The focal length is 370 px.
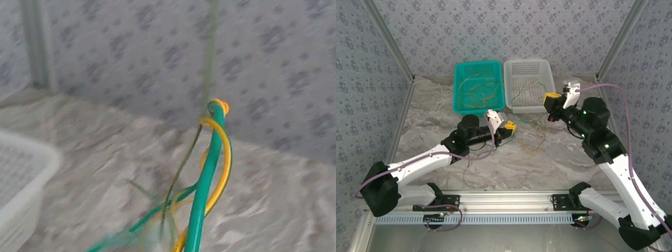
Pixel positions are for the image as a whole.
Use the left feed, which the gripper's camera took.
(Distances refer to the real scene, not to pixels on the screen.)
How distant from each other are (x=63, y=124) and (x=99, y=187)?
194 mm

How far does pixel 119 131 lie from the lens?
654 mm

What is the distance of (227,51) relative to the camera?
66.5 centimetres

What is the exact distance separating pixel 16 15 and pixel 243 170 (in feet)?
1.769

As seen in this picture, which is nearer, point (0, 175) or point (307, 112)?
point (0, 175)

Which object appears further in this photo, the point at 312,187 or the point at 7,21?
the point at 7,21

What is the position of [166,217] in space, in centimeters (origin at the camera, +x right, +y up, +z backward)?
(-0.3, -11.8, -47.5)

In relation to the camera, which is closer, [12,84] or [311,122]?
[311,122]

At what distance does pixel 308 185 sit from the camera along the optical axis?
55.0 centimetres

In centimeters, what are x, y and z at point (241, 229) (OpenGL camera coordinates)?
(9.4, -13.2, -46.5)

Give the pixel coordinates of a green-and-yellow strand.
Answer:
(198, 197)

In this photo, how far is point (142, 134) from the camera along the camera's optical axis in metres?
0.652

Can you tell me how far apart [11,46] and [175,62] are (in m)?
0.334

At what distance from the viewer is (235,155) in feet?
2.000

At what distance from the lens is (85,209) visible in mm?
481

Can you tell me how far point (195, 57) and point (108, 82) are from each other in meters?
0.205

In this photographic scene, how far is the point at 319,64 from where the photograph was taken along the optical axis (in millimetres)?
612

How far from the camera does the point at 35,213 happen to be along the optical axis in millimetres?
409
